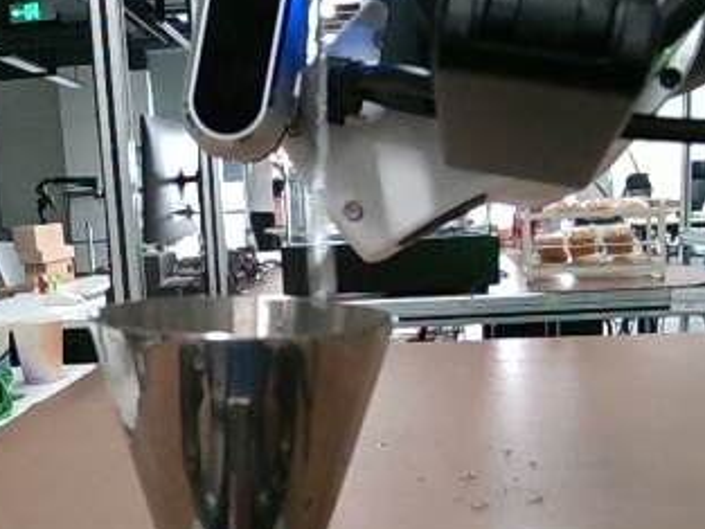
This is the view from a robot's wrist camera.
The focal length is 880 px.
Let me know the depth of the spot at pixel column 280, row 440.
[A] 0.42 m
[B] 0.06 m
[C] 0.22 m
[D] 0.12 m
D

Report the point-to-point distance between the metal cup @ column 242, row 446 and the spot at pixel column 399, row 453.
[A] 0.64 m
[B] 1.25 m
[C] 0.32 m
A

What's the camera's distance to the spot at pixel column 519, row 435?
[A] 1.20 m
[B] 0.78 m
B

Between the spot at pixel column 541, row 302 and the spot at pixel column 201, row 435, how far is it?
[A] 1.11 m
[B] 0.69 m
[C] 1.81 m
C

